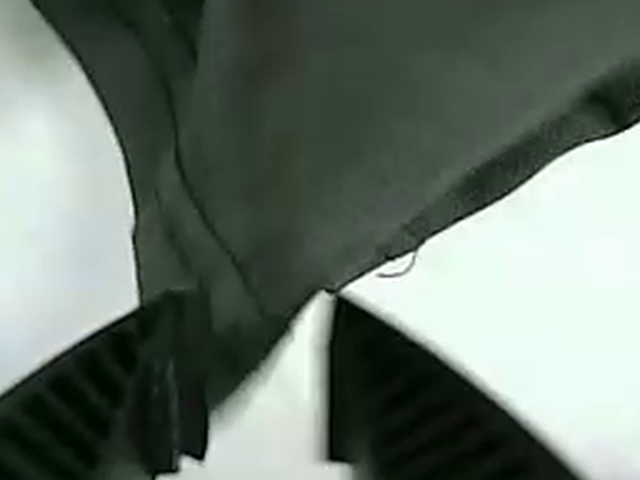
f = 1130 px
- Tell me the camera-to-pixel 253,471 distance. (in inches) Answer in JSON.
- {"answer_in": 9.5}
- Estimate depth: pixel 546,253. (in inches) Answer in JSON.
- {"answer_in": 8.7}
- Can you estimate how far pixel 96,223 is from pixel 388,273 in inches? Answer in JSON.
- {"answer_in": 2.3}
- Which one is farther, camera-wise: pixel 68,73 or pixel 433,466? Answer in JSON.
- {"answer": "pixel 68,73"}
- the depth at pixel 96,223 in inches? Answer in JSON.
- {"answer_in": 8.4}
